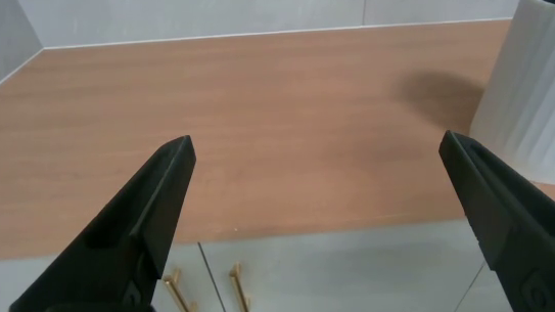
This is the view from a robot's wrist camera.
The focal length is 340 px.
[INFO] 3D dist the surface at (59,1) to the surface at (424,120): 788 mm.
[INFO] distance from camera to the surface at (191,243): 362 mm.
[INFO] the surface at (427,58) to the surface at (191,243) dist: 578 mm.
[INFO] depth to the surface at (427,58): 662 mm.
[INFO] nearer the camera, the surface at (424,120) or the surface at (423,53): The surface at (424,120).
